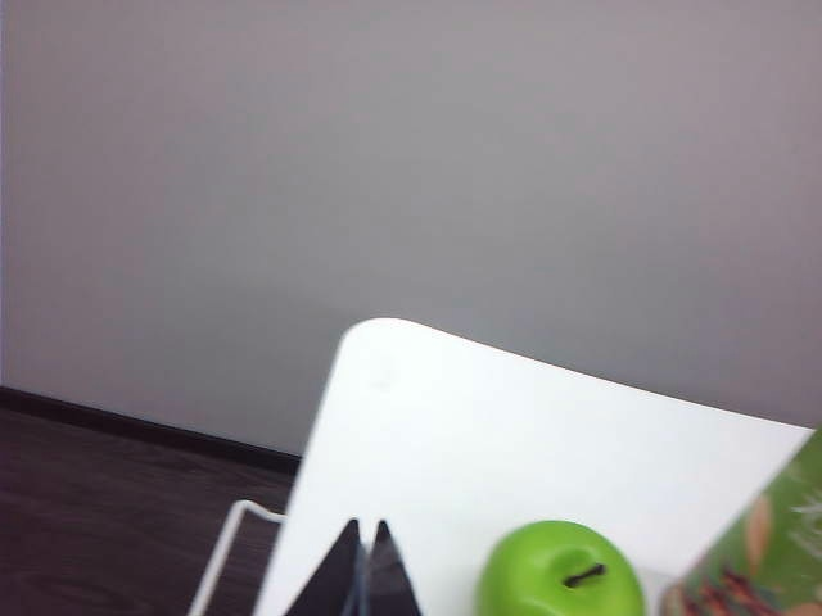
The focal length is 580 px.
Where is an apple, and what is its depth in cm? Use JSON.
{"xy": [559, 584], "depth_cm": 26.8}
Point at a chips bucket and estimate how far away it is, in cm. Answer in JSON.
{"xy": [771, 552], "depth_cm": 26.5}
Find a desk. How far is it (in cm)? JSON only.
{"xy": [514, 435], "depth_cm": 42.7}
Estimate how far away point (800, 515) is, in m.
0.25
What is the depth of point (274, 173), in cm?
77.3
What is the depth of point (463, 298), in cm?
86.5
